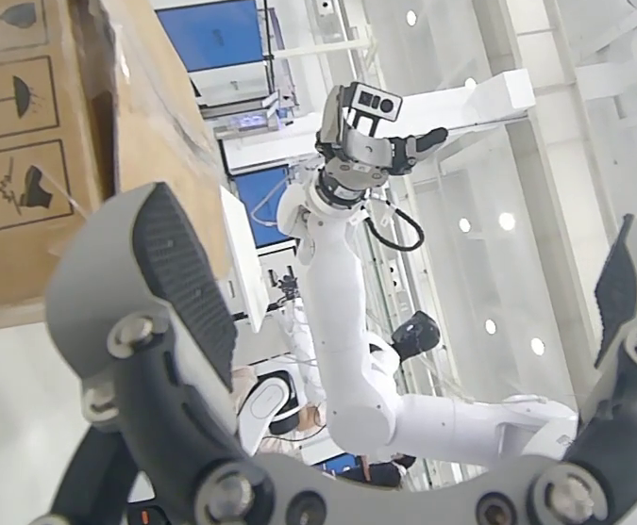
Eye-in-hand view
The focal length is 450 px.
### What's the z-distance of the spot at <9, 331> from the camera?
The spot at <9, 331> sits about 41.7 centimetres away.

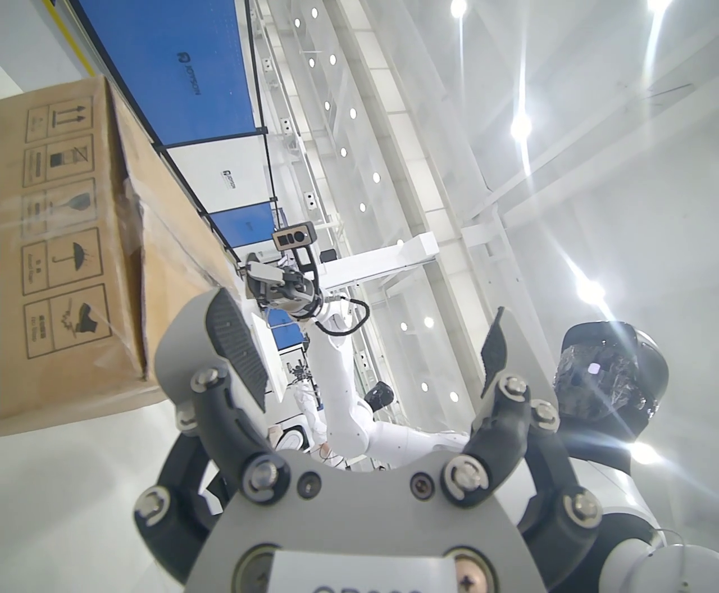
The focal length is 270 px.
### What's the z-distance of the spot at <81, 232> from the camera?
The spot at <81, 232> sits about 16.1 centimetres away.

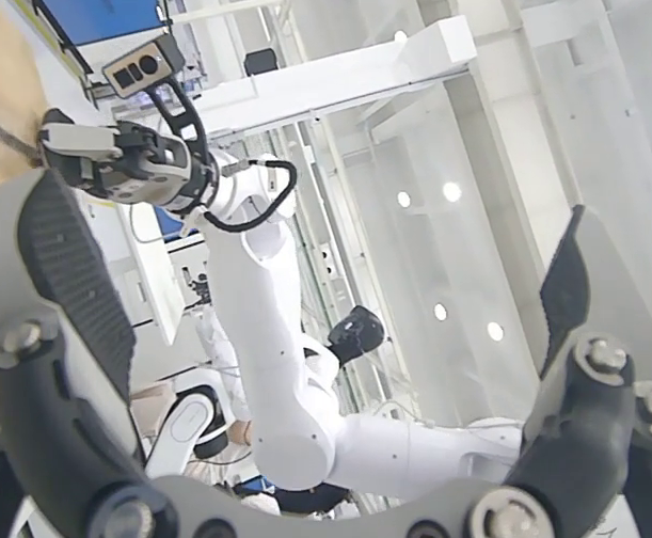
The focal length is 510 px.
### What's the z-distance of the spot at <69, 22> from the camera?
The spot at <69, 22> sits about 415.7 centimetres away.

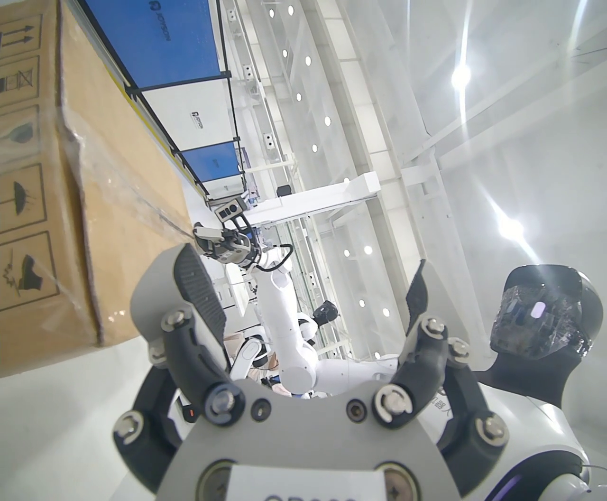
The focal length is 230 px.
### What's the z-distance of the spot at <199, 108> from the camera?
The spot at <199, 108> sits about 289.1 centimetres away.

